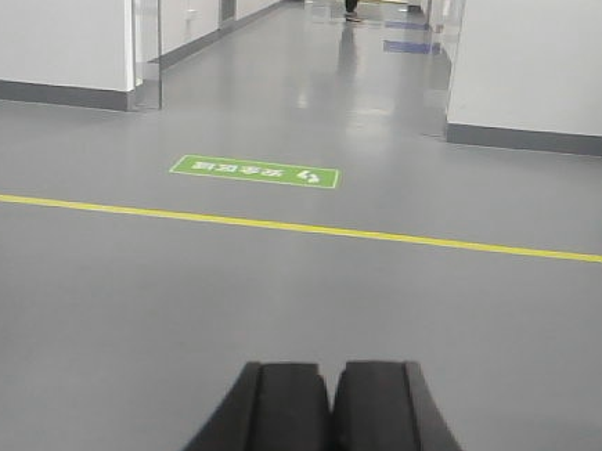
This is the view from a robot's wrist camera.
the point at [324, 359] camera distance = 67.3 in
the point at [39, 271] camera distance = 79.5 in
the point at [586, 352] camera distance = 71.5 in
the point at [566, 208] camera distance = 111.1 in
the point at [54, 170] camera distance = 110.7 in
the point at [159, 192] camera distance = 104.7 in
